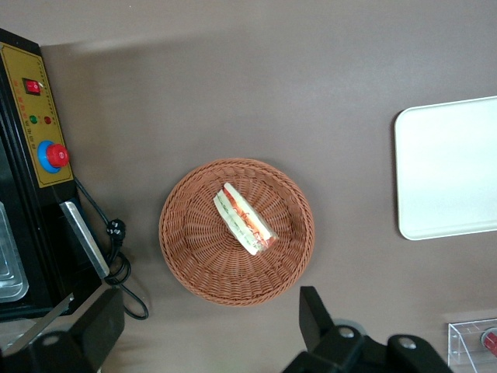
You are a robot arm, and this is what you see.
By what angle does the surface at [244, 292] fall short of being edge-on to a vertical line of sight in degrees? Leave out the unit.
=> 39
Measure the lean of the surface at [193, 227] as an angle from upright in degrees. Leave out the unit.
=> 81
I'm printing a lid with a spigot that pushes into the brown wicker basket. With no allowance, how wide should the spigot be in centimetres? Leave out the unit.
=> 27
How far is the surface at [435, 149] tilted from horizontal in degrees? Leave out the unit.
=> 0
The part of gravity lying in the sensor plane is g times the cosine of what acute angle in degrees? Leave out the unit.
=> 79
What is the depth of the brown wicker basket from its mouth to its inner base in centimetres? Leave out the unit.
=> 5
